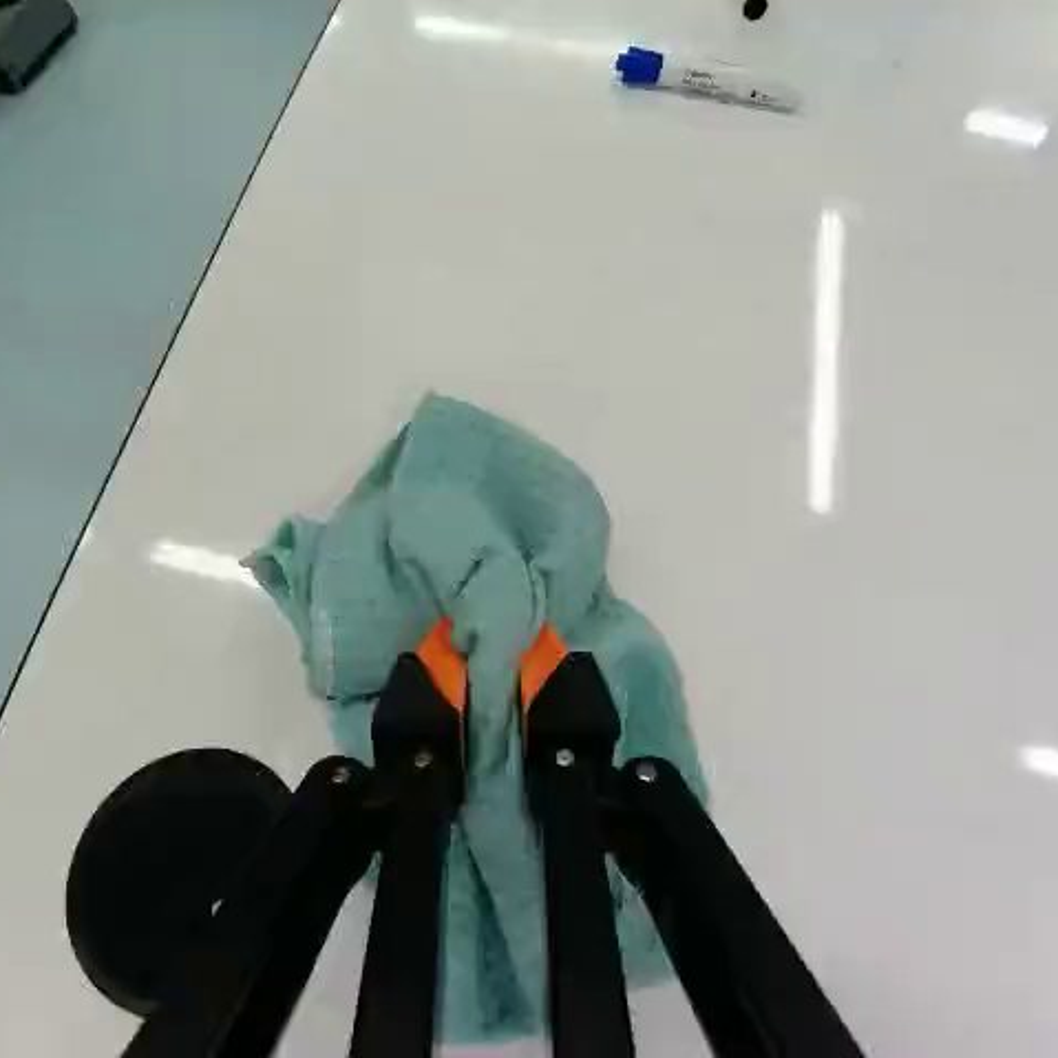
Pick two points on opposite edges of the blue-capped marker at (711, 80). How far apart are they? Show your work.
Physical size ≈ 12.3 cm
Endpoints: (617, 63), (798, 96)
Size in the image = √((798 - 617)² + (96 - 63)²) = 184 px
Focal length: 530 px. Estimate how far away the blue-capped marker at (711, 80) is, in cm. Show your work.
Depth = focal length × physical size / size in the image = 530 × 12.3 / 184 = 35.4 cm
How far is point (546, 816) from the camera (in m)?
0.116
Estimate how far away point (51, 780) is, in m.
0.206
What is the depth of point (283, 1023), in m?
0.098
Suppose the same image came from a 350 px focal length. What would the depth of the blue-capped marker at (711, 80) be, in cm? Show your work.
Depth = focal length × physical size / size in the image = 350 × 12.3 / 184 = 23.4 cm
